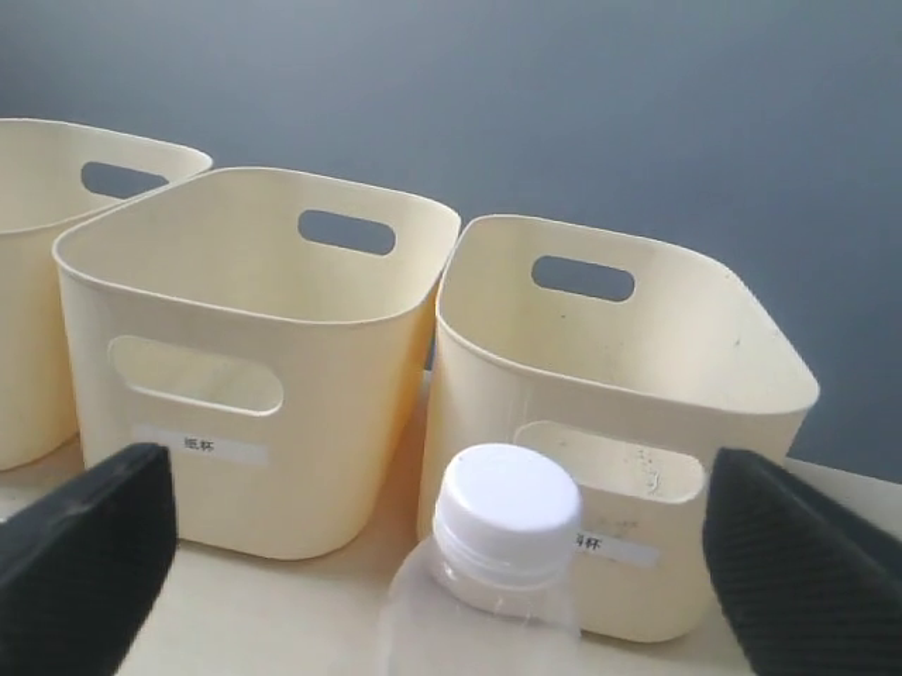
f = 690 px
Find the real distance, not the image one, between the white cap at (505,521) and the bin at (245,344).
15.7 centimetres

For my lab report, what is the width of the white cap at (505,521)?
3.7 centimetres

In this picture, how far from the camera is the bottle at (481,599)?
18.5 centimetres

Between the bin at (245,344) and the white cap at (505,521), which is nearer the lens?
the white cap

